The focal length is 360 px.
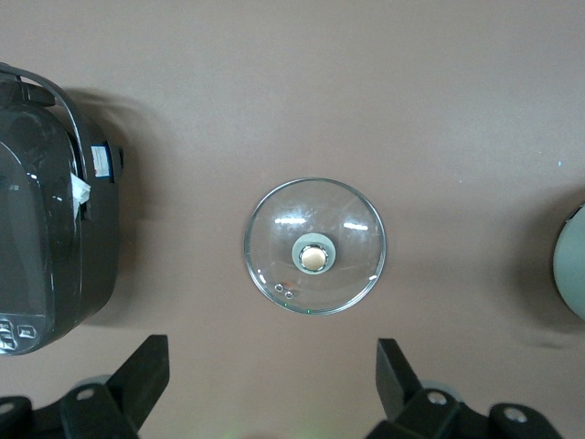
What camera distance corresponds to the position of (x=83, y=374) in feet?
2.24

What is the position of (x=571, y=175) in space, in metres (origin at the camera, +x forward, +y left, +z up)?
(0.561, -0.442, 0.077)

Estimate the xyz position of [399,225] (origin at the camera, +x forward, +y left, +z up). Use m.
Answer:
(0.594, -0.175, -0.003)

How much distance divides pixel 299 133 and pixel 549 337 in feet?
1.83

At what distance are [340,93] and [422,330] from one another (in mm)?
429

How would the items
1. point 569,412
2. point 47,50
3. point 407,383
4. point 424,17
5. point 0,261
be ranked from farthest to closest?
point 569,412 → point 47,50 → point 424,17 → point 0,261 → point 407,383

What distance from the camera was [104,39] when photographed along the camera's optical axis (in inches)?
22.25

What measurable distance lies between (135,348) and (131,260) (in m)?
0.17

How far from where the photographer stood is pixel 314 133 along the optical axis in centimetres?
57.4

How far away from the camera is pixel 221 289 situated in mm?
635

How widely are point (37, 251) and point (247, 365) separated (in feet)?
1.30

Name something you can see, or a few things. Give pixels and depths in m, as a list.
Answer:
- big black rice cooker (47, 229): 0.436 m

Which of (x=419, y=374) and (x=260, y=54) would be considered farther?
(x=419, y=374)

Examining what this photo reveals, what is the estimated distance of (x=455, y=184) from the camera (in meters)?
0.58

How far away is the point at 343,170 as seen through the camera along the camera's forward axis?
0.58 metres

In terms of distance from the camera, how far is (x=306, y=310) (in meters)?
0.63

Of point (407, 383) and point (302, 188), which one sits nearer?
point (407, 383)

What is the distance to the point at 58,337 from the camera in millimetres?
492
